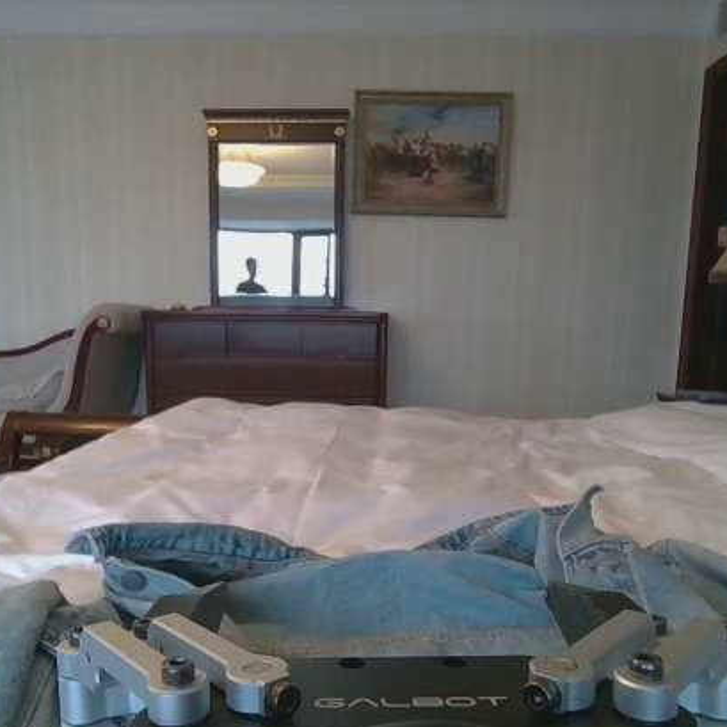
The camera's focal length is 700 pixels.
the painting measured width	78 cm
camera depth of the painting	359 cm
camera-to-dresser distance	332 cm
true distance the painting located at (432, 150) to the dresser located at (235, 354)	148 cm
